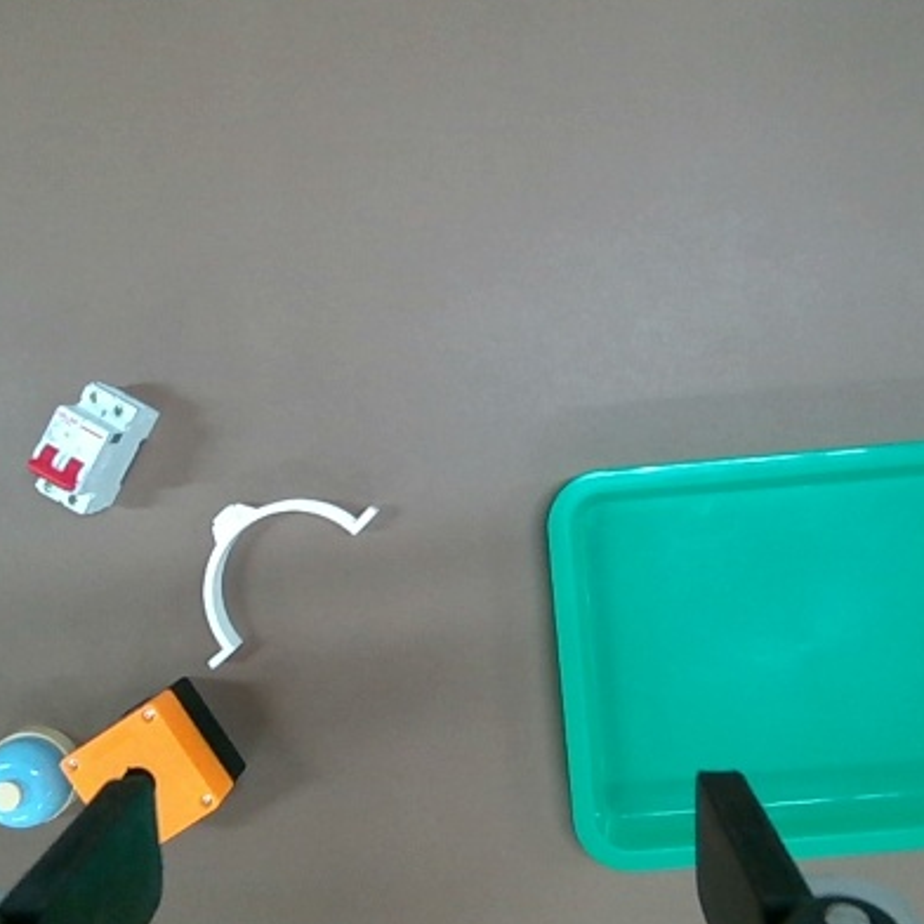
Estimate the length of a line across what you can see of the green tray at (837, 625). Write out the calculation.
Actual size ≈ 26.4 cm
Opposite edges: (803, 454), (837, 853)
Size in pixels = √((837 - 803)² + (853 - 454)²) = 400 px
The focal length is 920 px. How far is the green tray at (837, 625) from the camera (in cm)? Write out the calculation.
Depth = focal length × actual size / size in pixels = 920 × 26.4 / 400 = 60.7 cm
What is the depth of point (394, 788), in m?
0.627
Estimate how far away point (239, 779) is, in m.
0.630
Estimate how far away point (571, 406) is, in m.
0.611
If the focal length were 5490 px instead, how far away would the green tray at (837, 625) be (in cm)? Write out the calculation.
Depth = focal length × actual size / size in pixels = 5490 × 26.4 / 400 = 362.3 cm
